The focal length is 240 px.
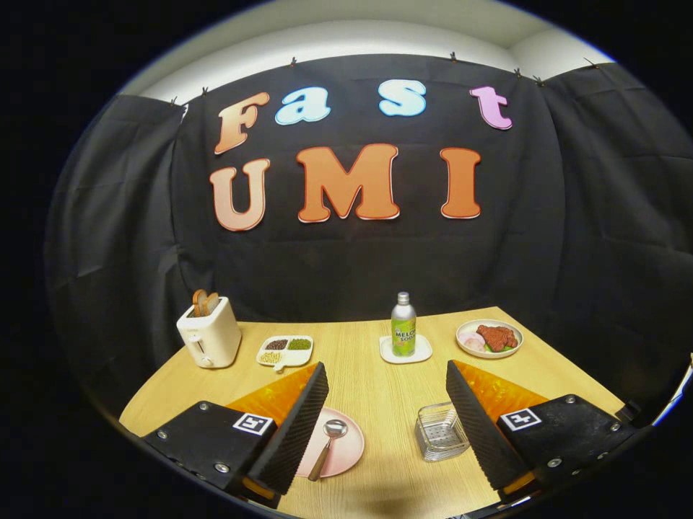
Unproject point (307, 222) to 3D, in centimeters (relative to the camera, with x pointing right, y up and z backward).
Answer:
(-14.1, 15.2, -83.1)

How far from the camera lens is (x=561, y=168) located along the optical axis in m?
0.63

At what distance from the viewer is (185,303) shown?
937mm

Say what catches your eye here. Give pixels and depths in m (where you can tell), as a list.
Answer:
- light wooden table [380,389]: 0.436 m
- wire cutlery holder [439,432]
- cream toaster [210,333]: 0.500 m
- metal spoon [328,445]
- white divided dish [286,351]: 0.600 m
- green-labelled bottle [403,326]: 0.518 m

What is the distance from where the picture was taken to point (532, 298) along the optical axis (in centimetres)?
77.2

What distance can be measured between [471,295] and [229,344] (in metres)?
0.87

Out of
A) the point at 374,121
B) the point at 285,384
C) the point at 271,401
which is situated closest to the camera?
the point at 271,401

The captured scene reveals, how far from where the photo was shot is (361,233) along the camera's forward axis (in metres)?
0.82

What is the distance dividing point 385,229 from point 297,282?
396 millimetres

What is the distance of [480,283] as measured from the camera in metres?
0.81

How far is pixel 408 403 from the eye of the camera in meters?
0.38

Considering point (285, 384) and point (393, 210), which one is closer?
point (285, 384)

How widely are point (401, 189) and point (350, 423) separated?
78.1 centimetres

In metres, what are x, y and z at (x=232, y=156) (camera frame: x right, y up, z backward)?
(-0.498, 0.492, -0.816)

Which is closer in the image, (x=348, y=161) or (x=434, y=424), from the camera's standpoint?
(x=434, y=424)

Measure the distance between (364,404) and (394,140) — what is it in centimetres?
90.8

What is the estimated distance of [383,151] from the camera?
2.450 feet

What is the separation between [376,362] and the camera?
0.54 m
